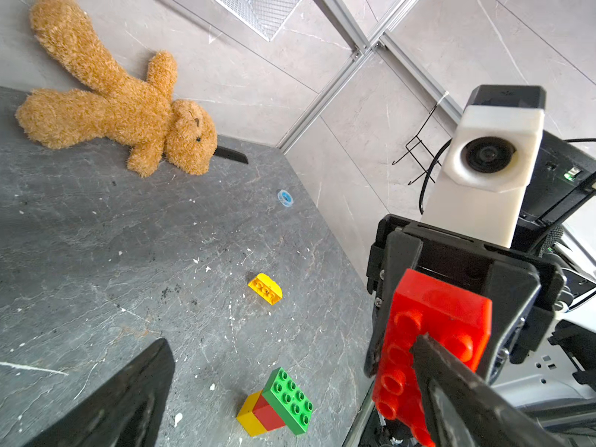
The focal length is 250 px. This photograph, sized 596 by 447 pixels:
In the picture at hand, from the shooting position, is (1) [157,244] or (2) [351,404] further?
(2) [351,404]

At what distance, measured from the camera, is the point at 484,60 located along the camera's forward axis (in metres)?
0.63

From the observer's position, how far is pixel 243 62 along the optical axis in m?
0.59

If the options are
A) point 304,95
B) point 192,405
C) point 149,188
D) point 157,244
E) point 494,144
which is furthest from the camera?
point 304,95

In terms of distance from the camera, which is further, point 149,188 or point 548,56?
point 548,56

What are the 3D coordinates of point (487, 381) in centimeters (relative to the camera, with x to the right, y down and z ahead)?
(7.8, 6.0, 10.6)

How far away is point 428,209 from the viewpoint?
17.3 centimetres

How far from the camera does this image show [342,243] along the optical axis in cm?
88.7

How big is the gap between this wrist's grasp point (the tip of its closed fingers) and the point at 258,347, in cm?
37.0

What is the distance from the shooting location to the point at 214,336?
386mm

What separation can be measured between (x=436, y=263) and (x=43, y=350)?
0.38 m

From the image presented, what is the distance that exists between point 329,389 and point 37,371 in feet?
1.39

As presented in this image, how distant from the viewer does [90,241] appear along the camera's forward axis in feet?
1.10

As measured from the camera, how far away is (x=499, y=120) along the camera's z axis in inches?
4.42

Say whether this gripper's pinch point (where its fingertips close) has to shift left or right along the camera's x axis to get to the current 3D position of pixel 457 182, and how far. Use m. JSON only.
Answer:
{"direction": "right", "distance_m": 0.086}

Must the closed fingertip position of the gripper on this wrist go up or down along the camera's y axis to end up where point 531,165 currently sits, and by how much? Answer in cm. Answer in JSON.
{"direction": "up", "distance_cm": 7.1}

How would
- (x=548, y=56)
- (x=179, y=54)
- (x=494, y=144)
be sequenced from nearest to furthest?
(x=494, y=144)
(x=179, y=54)
(x=548, y=56)

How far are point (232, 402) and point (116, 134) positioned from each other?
1.456 ft

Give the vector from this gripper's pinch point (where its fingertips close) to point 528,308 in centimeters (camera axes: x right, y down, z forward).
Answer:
(11.4, -0.8, 2.8)

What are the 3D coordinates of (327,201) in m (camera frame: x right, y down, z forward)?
(0.107, -0.078, 0.912)

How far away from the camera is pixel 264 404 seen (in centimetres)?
31.7

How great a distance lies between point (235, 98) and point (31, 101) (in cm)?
43.4

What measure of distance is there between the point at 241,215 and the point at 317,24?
1.646 ft

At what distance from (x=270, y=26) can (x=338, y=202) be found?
0.56 metres

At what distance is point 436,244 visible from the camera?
0.16 m

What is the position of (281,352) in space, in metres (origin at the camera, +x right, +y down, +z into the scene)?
(-0.030, 0.214, 0.456)
